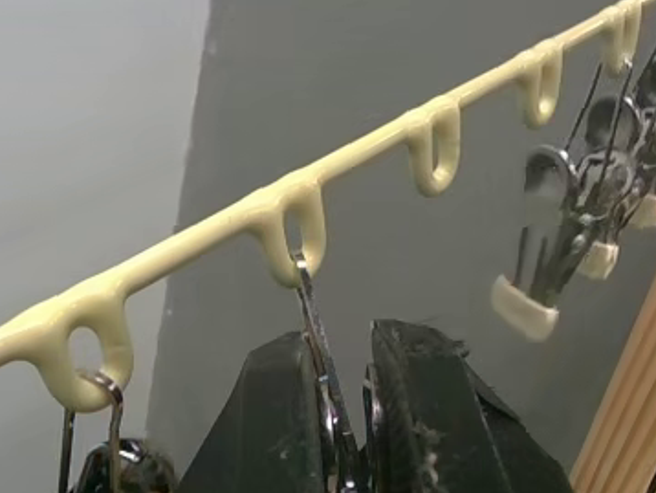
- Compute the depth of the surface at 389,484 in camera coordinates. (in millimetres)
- 78 mm from the camera.
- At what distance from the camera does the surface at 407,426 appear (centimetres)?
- 7.4 cm.
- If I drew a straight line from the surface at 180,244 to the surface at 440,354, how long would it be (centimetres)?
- Around 4.3 cm, point to point.
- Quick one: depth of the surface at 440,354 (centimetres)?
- It's 8.8 cm away.
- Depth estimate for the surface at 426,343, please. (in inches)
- That's 3.6 in.
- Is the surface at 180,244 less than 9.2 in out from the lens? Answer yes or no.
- Yes
